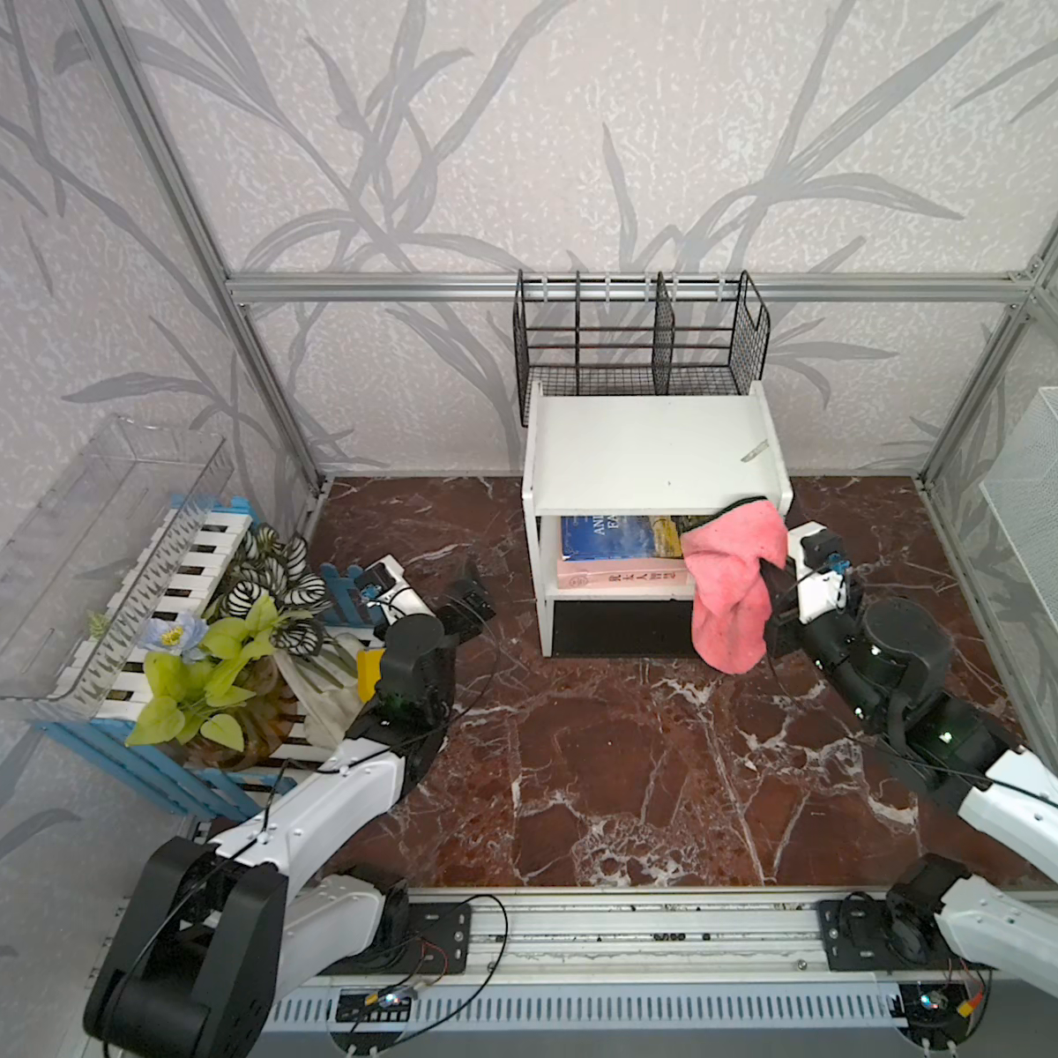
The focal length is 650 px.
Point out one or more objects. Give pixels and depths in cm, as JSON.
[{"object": "black wire organizer basket", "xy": [709, 330], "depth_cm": 104.8}]
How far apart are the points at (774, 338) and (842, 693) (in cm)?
65.5
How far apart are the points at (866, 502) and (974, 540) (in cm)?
19.5
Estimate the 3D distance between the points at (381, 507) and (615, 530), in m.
0.540
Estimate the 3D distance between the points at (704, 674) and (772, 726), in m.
0.121
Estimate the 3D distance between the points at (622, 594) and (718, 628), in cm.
13.2
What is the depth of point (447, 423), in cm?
118.3
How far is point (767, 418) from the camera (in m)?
0.787
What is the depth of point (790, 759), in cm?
89.3
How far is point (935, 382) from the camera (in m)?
1.128
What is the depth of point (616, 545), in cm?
84.4
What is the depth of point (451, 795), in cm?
86.1
